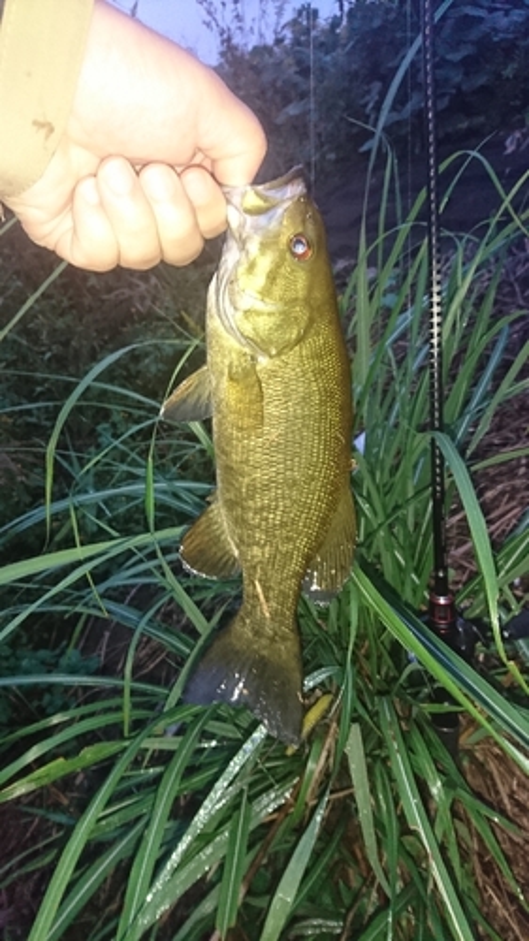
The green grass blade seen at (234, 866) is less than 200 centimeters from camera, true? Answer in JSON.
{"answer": true}
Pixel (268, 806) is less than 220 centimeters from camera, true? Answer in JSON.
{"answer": true}
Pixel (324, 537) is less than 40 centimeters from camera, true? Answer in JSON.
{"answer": false}
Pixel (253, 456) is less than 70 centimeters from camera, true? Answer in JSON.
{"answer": false}
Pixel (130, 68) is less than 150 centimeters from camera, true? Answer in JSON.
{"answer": true}
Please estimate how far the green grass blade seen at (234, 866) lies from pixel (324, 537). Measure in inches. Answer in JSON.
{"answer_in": 9.2}
